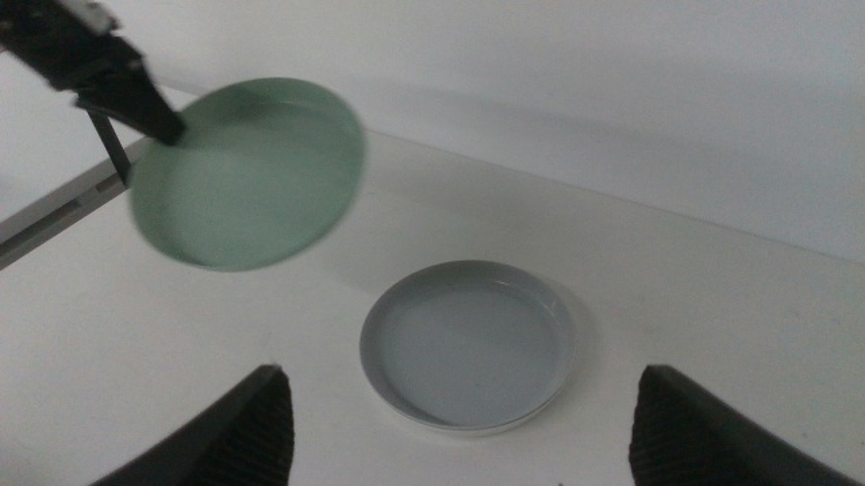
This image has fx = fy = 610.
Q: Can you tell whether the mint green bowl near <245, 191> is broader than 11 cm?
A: yes
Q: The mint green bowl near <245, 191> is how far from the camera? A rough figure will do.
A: Close to 47 cm.
